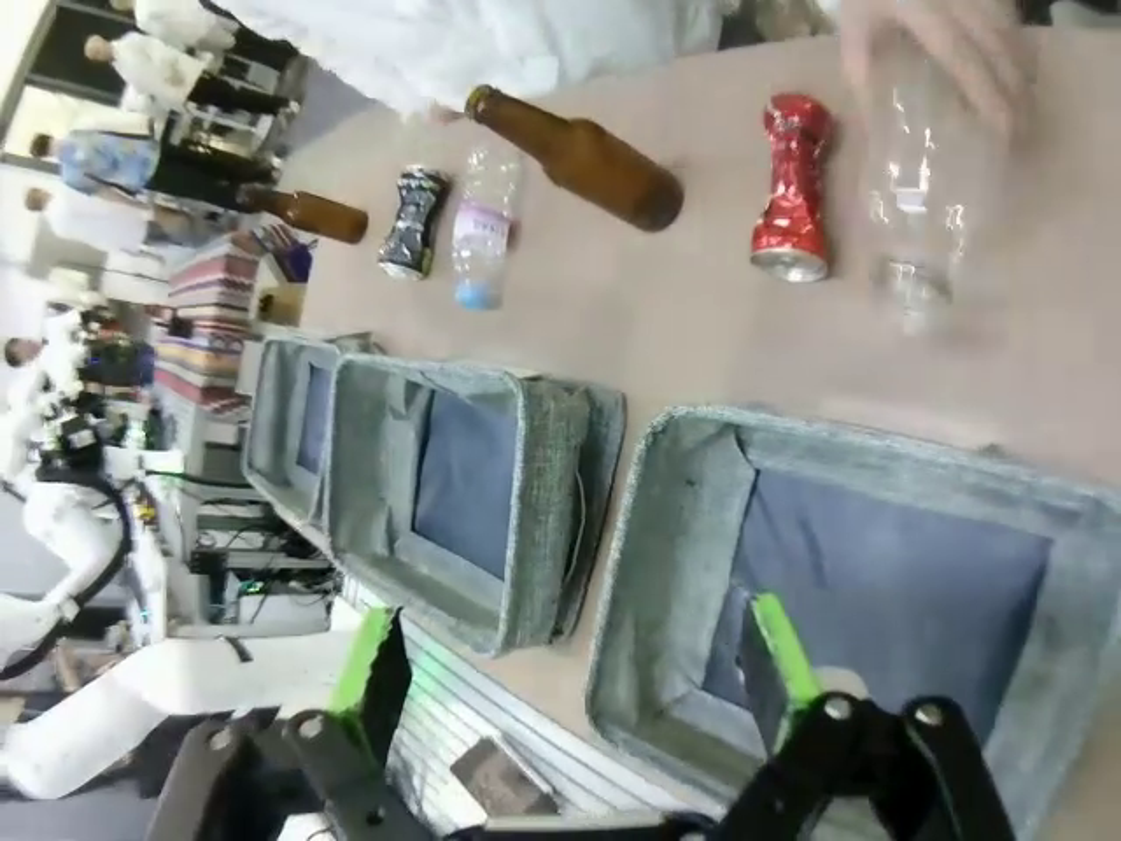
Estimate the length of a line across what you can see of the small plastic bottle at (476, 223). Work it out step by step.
Actual size: about 5.6 cm
Edge pixels: (456, 220), (512, 229)
Apparent size = sqrt((512 - 456)^2 + (229 - 220)^2) = 57 px
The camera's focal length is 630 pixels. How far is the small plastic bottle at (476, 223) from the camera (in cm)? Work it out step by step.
Distance = focal length * actual size / apparent size = 630 * 5.6 / 57 = 61.9 cm
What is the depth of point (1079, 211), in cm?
27.1
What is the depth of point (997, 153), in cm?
30.8
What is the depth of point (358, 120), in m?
3.162
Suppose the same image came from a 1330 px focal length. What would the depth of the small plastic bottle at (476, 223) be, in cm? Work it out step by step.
Distance = focal length * actual size / apparent size = 1330 * 5.6 / 57 = 130.7 cm
